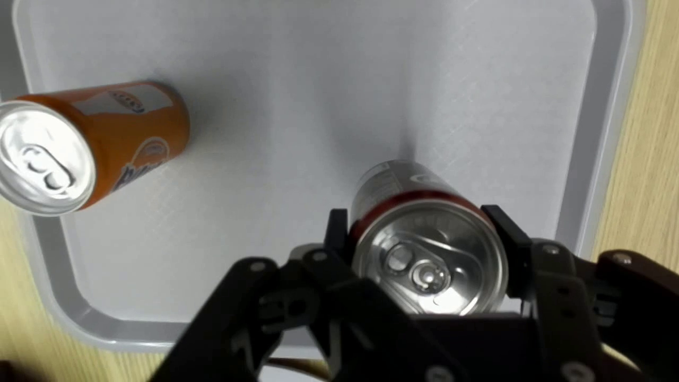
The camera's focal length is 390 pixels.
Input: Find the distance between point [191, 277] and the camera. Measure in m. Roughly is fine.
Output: ~0.31 m
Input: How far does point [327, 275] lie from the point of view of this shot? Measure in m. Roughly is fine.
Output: ~0.11 m
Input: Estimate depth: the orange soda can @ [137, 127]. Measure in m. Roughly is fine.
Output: ~0.21 m
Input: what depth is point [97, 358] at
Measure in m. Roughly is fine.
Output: ~0.35 m
